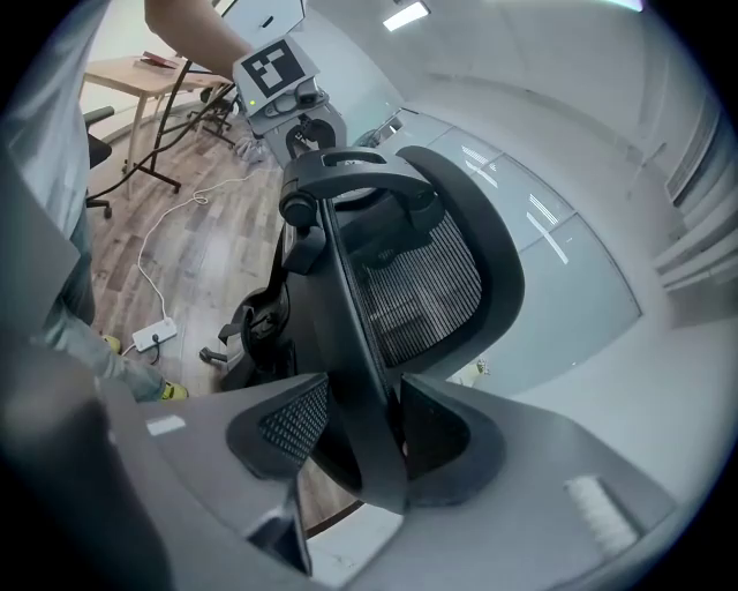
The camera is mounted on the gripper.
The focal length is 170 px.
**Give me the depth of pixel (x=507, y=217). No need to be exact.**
Approximately 1.4 metres.

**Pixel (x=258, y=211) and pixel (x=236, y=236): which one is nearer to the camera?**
Pixel (x=236, y=236).

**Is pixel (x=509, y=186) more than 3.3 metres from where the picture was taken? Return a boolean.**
False

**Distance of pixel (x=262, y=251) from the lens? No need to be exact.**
Approximately 1.3 metres.

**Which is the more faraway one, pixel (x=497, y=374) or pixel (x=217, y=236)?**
Pixel (x=497, y=374).

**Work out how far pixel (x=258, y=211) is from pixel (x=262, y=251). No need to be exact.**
Approximately 0.5 metres.

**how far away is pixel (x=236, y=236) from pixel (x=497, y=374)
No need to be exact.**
Approximately 2.4 metres.

